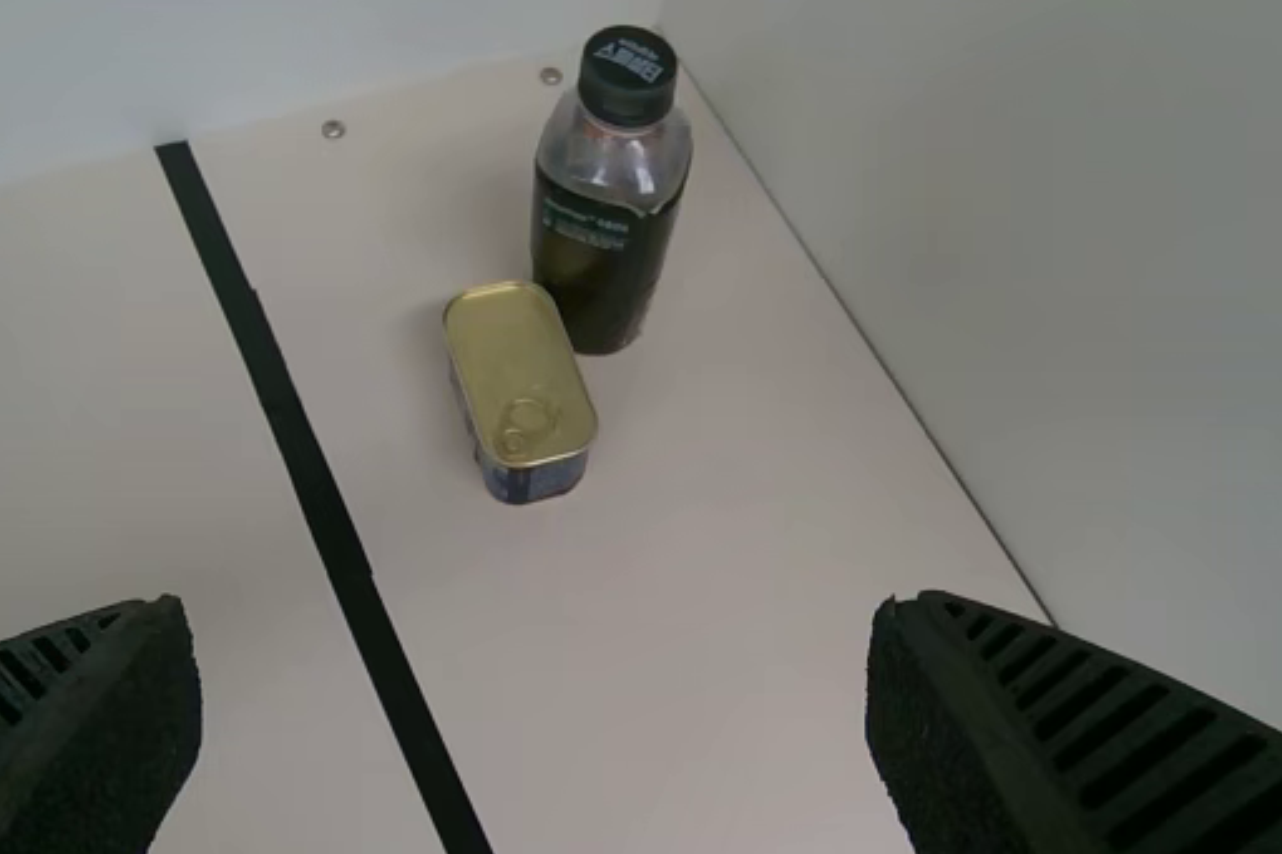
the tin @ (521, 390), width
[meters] I'd say 0.057 m.
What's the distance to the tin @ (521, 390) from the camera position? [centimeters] It's roughly 46.5 cm from the lens.
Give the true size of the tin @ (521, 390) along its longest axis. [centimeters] About 10.7 cm.
